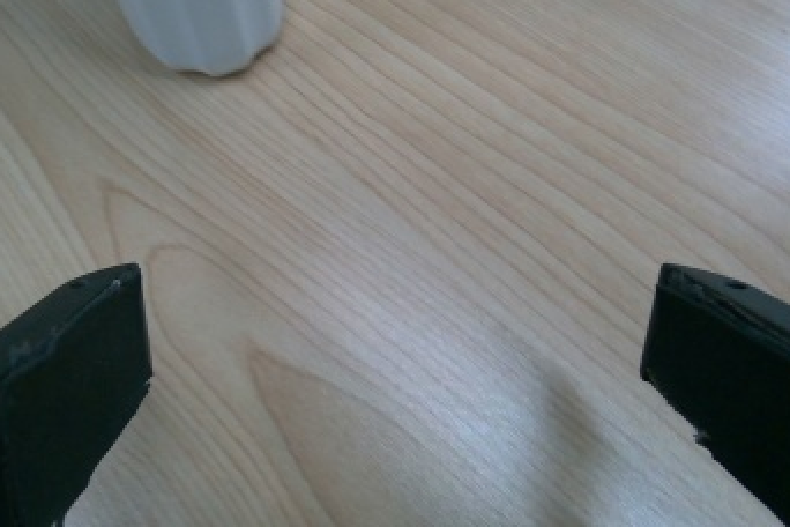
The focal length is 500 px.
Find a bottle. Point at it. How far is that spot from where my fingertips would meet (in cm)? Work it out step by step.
Where the fingertips would meet: pixel (390, 278), depth ≈ 11.2 cm
Bottle: pixel (202, 15), depth ≈ 15.2 cm
Ahead = object depth - fingertip depth = 15.2 - 11.2 = 4.0 cm
Right of the fingertips ≈ -5.4 cm
Down from the fingertips ≈ -7.8 cm
Distance = sqrt(ahead^2 + right^2 + down^2) = sqrt(4.0^2 + (-5.4)^2 + (-7.8)^2) = 10.3 cm
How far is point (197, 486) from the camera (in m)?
0.109
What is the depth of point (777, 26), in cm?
17.3
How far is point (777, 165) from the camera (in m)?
0.145
